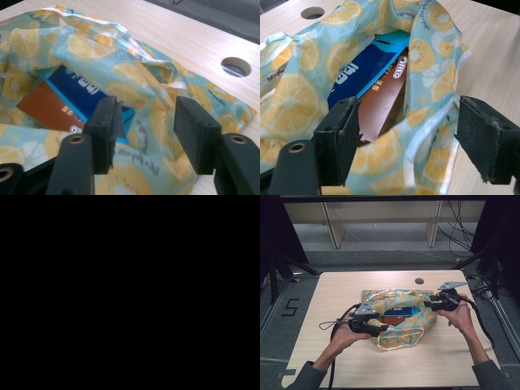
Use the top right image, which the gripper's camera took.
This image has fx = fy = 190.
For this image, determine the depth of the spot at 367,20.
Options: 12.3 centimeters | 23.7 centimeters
23.7 centimeters
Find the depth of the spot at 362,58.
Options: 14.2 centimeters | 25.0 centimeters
25.0 centimeters
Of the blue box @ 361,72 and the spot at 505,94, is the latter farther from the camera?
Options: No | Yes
Yes
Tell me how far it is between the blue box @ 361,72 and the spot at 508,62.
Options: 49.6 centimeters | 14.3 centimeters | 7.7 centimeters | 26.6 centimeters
26.6 centimeters
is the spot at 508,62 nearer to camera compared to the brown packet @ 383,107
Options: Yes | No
No
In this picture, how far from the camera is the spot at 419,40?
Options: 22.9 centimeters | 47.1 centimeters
22.9 centimeters
